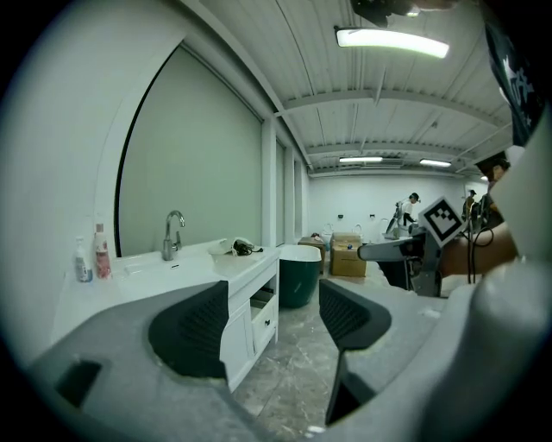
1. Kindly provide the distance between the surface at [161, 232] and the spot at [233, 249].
That's roughly 1.6 feet.
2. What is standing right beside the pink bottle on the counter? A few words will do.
A clear pump bottle
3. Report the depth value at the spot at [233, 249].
Somewhere near 2.4 feet.
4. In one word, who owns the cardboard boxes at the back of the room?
Unknown
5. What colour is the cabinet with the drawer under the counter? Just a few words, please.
White
